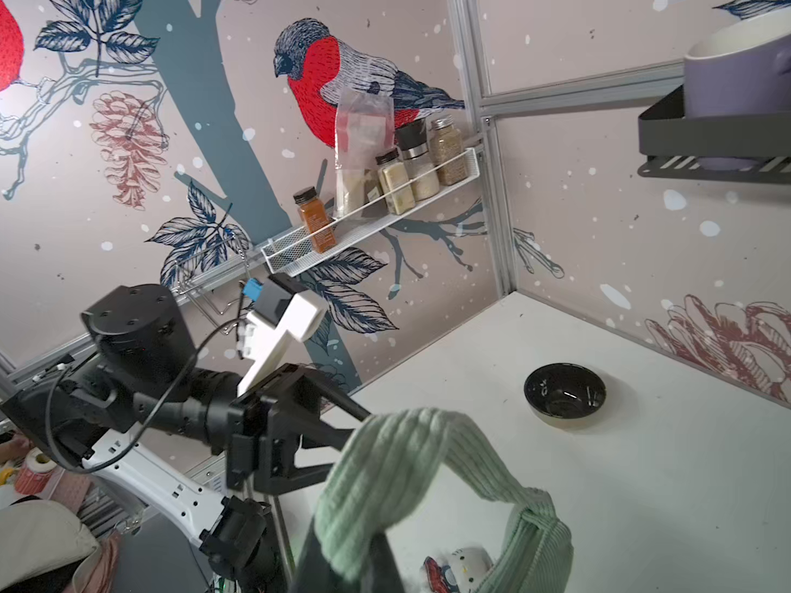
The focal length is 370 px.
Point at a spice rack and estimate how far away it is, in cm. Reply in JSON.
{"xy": [290, 254], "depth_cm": 70.8}
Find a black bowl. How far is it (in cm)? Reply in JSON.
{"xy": [565, 389], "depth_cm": 61.9}
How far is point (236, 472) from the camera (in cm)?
26.6
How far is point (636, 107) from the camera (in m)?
0.544
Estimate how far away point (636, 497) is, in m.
0.489
